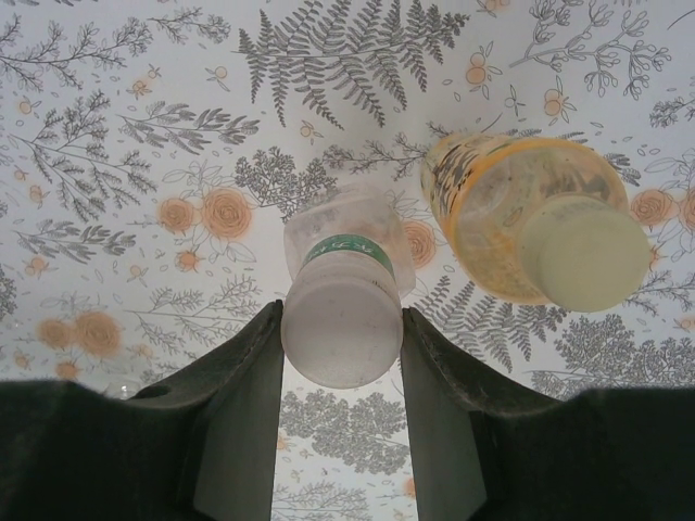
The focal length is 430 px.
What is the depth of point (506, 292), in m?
0.158
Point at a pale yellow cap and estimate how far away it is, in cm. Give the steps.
Location: (583, 253)
Edges: (543, 211), (628, 296)
Apparent size = √((628 - 543)² + (296 - 211)²) = 120 px
Real size ≈ 3.2 cm
Distance from the camera = focal length × real size / apparent size = 430 × 3.2 / 120 = 11.5 cm
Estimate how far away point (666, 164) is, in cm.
29.9
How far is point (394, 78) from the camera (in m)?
0.299
